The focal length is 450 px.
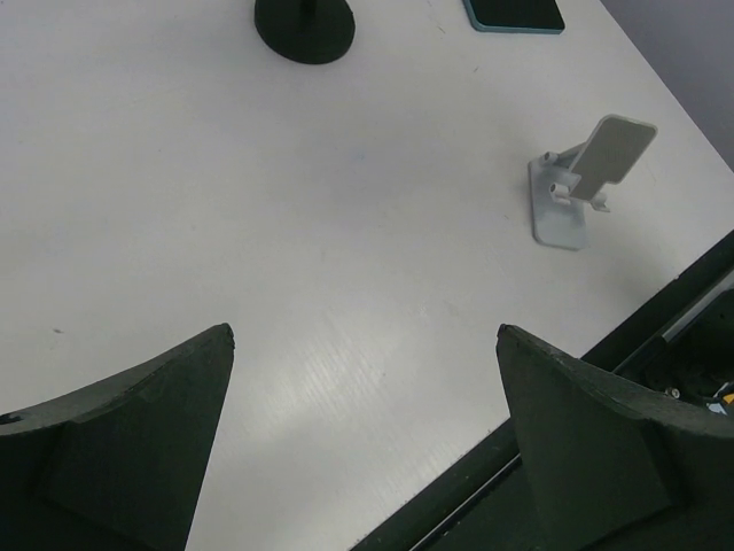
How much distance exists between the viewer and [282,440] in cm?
37.1

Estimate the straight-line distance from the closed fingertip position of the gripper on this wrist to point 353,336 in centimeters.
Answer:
26.6

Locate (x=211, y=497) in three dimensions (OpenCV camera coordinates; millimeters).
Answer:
(-123, 166, 346)

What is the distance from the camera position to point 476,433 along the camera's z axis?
1.374 feet

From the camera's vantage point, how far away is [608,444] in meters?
0.080

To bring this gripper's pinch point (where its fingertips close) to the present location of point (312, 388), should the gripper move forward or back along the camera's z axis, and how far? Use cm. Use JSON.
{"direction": "forward", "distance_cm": 24.1}

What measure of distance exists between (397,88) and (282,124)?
14.5cm

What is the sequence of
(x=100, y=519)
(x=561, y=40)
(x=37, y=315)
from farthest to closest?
(x=561, y=40)
(x=37, y=315)
(x=100, y=519)

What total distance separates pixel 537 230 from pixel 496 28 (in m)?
0.283

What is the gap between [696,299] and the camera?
54.1cm

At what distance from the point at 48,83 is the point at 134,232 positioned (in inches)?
6.50

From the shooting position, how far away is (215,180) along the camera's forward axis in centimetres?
42.1

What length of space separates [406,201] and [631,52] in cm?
45.9

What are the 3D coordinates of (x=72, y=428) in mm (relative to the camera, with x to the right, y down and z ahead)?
(-46, 23, 69)

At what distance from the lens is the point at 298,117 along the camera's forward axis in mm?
465

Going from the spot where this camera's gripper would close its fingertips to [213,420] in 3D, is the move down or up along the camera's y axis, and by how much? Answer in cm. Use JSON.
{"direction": "down", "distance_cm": 2.3}

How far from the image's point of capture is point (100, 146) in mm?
401

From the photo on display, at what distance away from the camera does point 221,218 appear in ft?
1.353

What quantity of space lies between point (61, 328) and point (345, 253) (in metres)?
0.245

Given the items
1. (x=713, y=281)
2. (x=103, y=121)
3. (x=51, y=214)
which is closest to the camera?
(x=51, y=214)

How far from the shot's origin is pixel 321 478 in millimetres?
371

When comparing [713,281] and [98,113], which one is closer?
[98,113]

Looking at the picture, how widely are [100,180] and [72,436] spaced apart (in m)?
0.393

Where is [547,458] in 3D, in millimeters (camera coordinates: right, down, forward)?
(42, 42, 107)

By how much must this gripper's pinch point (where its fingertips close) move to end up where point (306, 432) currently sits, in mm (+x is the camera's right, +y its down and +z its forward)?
(-51, 109, 229)

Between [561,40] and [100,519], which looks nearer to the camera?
[100,519]

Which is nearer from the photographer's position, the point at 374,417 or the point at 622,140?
the point at 374,417
